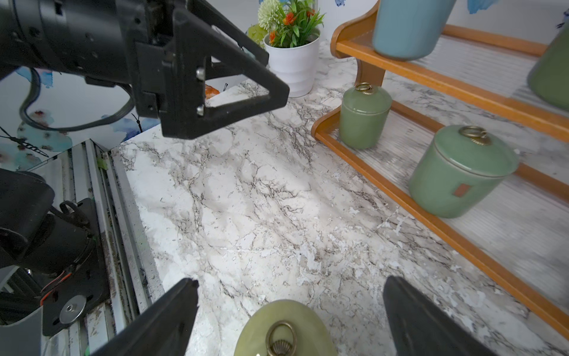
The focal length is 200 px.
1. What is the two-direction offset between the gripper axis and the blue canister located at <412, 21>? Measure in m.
right: 0.131 metres / up: 0.131 metres
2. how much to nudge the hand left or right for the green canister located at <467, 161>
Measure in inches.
right: 7.5 inches
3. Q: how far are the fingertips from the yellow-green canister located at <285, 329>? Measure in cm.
8.0 centimetres
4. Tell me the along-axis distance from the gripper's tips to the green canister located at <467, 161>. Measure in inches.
5.3 inches
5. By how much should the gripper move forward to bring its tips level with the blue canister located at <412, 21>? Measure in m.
0.195 metres
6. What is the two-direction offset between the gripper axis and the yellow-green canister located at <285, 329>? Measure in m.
left: 0.001 metres / down: 0.077 metres
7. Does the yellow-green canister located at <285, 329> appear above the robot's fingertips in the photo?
no
